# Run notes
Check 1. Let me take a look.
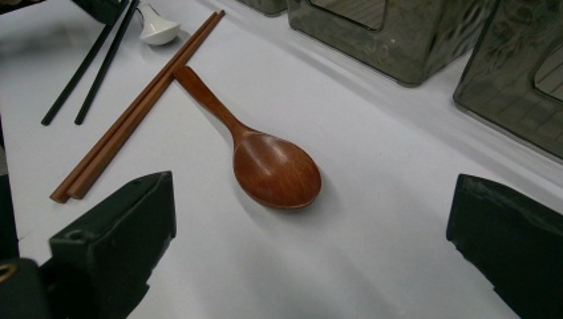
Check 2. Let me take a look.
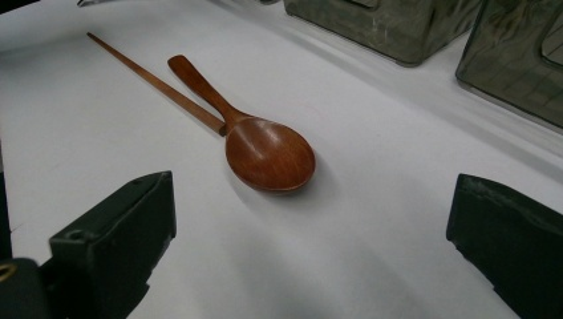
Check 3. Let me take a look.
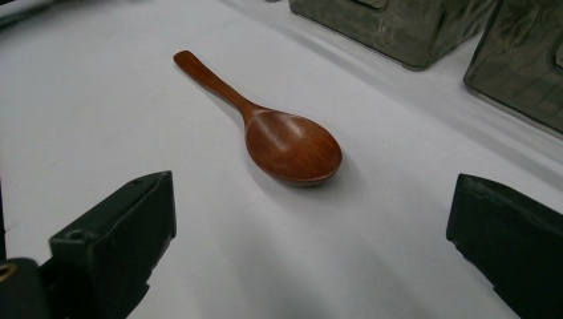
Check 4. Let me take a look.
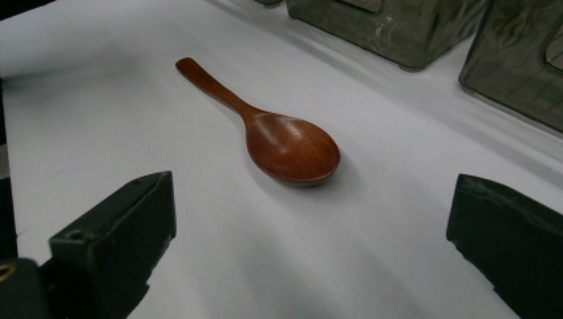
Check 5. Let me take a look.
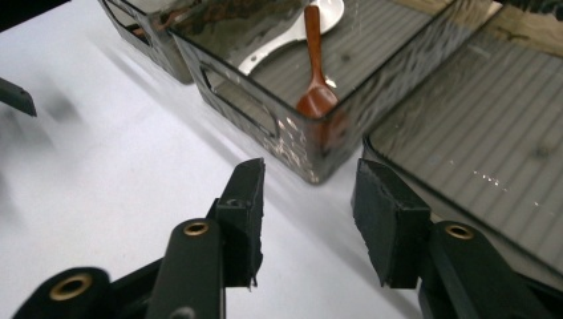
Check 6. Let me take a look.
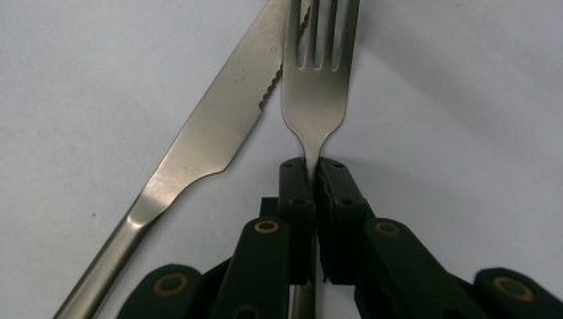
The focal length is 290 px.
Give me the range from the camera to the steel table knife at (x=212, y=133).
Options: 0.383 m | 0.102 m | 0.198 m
0.102 m
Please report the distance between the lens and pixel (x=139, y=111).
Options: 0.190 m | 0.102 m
0.102 m
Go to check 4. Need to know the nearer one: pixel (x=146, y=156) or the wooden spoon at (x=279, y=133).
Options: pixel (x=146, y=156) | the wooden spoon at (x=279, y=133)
the wooden spoon at (x=279, y=133)
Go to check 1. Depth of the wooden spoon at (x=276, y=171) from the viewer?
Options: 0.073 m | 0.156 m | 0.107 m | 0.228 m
0.156 m
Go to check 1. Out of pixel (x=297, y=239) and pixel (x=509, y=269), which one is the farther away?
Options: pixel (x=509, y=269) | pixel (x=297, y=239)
pixel (x=297, y=239)
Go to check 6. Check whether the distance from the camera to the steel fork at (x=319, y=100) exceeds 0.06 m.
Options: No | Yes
Yes
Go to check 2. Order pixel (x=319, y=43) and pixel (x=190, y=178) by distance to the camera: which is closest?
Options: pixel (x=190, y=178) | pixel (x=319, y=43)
pixel (x=190, y=178)
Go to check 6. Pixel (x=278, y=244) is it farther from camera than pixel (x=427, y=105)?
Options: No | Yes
No
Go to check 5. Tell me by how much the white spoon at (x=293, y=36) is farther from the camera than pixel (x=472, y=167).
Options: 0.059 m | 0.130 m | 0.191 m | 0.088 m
0.088 m
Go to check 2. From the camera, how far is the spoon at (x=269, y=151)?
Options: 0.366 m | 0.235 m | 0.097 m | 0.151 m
0.151 m
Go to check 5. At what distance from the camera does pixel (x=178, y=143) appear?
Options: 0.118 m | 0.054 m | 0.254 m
0.254 m
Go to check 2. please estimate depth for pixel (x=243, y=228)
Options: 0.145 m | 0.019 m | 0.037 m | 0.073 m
0.145 m
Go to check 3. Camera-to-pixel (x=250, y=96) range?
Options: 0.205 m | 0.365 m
0.205 m
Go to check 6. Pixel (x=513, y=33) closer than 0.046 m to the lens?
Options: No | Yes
No
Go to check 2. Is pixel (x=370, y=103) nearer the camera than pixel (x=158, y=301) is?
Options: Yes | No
No
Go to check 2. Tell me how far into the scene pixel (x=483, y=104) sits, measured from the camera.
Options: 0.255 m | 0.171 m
0.171 m
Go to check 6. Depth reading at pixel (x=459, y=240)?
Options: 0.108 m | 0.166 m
0.108 m
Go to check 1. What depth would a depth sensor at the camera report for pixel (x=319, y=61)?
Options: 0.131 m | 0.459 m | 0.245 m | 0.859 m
0.245 m
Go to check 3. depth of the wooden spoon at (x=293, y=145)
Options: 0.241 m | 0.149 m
0.149 m
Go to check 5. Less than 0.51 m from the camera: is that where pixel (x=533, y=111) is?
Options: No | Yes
Yes
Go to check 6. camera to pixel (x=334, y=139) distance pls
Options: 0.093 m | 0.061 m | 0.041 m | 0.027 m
0.093 m
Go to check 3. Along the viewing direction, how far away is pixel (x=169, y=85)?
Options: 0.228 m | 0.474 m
0.228 m
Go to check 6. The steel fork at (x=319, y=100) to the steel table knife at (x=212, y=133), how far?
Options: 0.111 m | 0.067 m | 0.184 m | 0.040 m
0.040 m
